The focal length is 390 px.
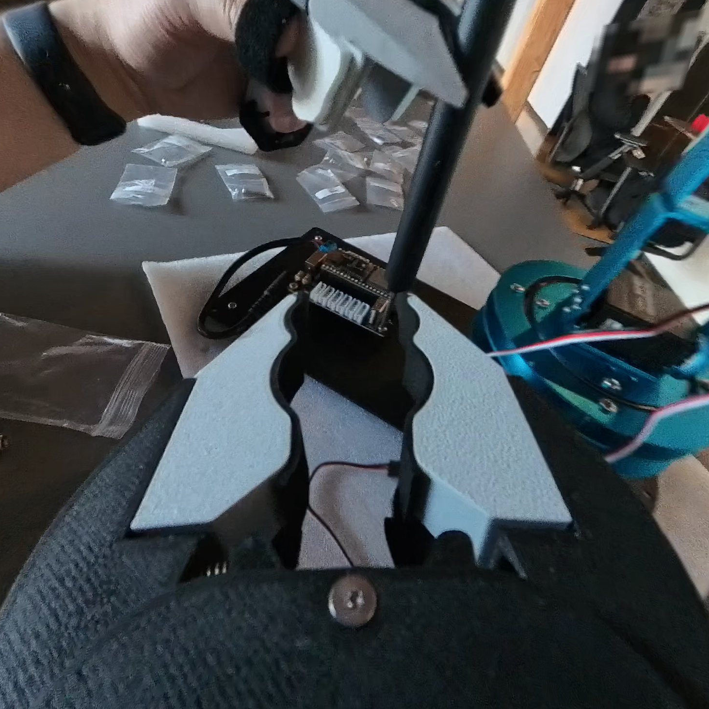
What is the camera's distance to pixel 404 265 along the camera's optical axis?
7.56 inches

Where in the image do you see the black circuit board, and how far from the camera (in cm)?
(347, 286), 24.1 cm

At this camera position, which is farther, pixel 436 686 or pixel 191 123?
pixel 191 123

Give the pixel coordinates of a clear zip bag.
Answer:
(35, 371)

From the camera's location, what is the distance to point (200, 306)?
0.816ft

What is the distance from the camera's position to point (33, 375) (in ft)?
0.650

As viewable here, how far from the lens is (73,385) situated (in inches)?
7.87

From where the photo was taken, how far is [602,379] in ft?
0.569

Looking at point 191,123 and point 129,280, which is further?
point 191,123

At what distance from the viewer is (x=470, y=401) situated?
0.087 meters

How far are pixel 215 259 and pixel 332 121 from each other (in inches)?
5.94

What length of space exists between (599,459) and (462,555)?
3.4cm

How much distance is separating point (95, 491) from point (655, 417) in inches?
7.53

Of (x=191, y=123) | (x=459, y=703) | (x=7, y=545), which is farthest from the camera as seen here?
(x=191, y=123)

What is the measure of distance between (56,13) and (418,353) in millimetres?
238

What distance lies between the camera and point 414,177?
0.530ft

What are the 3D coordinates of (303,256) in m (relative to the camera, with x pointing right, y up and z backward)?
(-0.038, 0.076, -0.293)

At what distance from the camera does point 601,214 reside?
2268mm

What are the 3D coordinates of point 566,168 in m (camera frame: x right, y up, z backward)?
(1.679, 1.484, -2.956)
